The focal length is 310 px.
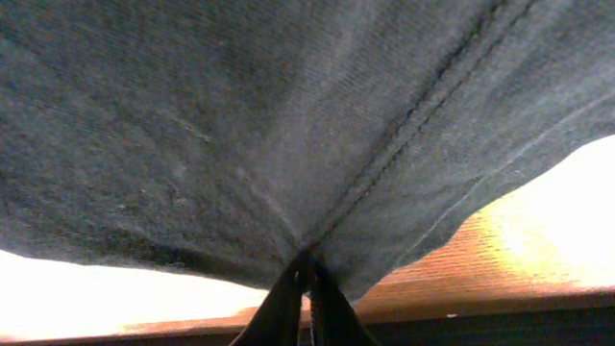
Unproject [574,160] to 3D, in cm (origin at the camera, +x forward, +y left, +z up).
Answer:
(6.5, -5.7, 0.2)

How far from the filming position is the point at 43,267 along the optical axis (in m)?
0.111

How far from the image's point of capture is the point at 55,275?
11.5 centimetres

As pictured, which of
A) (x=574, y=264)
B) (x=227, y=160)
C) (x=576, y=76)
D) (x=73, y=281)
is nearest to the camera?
(x=576, y=76)

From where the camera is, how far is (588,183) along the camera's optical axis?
69 millimetres

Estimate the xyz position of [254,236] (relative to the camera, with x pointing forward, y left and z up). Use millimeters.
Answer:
(90, 15, -19)

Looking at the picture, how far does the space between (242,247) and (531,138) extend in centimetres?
7.7

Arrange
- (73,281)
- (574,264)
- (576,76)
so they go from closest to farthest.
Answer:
1. (576,76)
2. (574,264)
3. (73,281)

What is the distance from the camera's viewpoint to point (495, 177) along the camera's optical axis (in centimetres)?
7.0

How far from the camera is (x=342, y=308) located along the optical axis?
6.7 cm

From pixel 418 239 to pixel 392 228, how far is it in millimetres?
11

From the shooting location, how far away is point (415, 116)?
0.199 ft

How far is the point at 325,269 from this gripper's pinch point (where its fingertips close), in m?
0.008

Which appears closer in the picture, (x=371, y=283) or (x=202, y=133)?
(x=202, y=133)

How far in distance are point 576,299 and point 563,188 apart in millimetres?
74

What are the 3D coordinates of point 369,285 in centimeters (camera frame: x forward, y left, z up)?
(10.8, -2.3, -4.0)

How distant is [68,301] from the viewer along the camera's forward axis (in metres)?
0.135

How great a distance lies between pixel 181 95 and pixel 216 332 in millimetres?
139

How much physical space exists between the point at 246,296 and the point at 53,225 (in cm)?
6.8

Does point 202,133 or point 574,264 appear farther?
point 574,264

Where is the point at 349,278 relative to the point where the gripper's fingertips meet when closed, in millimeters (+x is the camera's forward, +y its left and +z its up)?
(8, -15, 0)

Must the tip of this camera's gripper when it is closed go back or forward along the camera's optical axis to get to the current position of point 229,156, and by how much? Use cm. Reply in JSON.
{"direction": "back", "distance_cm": 2.1}

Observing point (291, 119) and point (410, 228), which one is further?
point (410, 228)

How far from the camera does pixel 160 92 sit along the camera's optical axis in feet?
0.204

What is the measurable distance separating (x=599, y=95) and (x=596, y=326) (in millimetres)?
127

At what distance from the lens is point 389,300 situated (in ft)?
0.396

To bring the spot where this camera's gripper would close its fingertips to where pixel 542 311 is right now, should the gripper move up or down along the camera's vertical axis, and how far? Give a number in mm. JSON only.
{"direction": "down", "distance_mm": 22}
